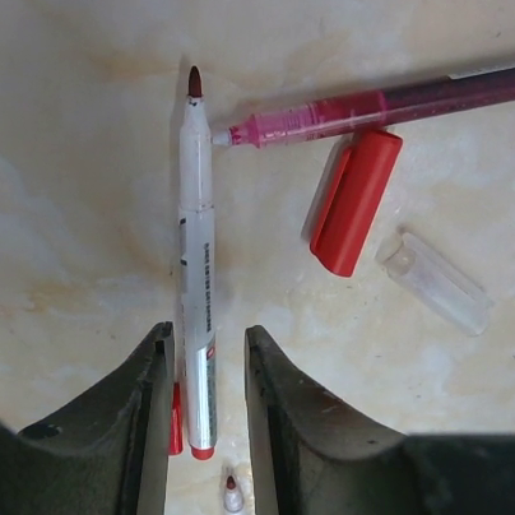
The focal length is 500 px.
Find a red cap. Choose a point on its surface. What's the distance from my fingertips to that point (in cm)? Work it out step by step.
Where the fingertips would meet: pixel (211, 339), depth ~ 14.9 cm
Red cap: pixel (363, 166), depth ~ 13.2 cm
Forward = object depth - fingertip depth = 13.2 - 14.9 = -1.7 cm
Right of the fingertips ~ 4.1 cm
Down from the fingertips ~ -4.8 cm
Distance = sqrt(forward**2 + right**2 + down**2) = sqrt((-1.7)**2 + 4.1**2 + (-4.8)**2) = 6.5 cm
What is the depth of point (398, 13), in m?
0.121
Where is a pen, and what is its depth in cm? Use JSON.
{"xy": [196, 216], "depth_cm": 13.7}
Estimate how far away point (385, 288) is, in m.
0.163
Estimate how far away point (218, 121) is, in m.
0.132
